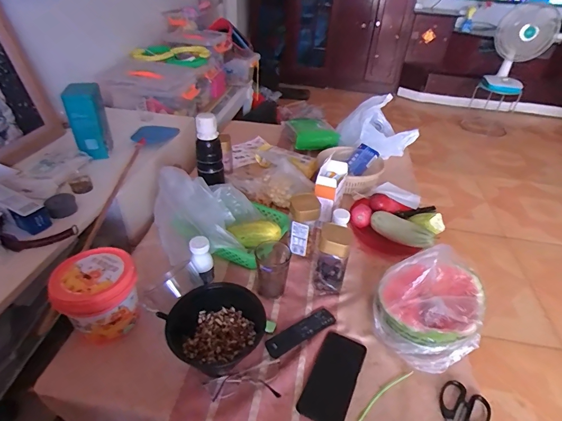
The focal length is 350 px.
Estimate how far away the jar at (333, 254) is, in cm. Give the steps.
Edges: (338, 224), (324, 293)
Actual span across the line of sight ≈ 15.1 cm
Apparent span = √((338 - 324)² + (293 - 224)²) = 70 px
Distance = focal length · actual span / apparent span = 350 · 15.1 / 70 = 75.5 cm
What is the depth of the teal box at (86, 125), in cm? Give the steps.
Edges: (77, 82), (98, 159)
Actual span across the line of sight ≈ 21.3 cm
Apparent span = √((98 - 77)² + (159 - 82)²) = 80 px
Distance = focal length · actual span / apparent span = 350 · 21.3 / 80 = 93.2 cm
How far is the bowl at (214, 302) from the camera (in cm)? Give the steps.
Edges: (174, 354), (257, 296)
Actual span across the line of sight ≈ 18.4 cm
Apparent span = √((257 - 174)² + (354 - 296)²) = 101 px
Distance = focal length · actual span / apparent span = 350 · 18.4 / 101 = 63.8 cm
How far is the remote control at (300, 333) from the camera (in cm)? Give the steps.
Edges: (267, 352), (331, 312)
Actual span across the line of sight ≈ 14.1 cm
Apparent span = √((331 - 267)² + (352 - 312)²) = 75 px
Distance = focal length · actual span / apparent span = 350 · 14.1 / 75 = 65.8 cm
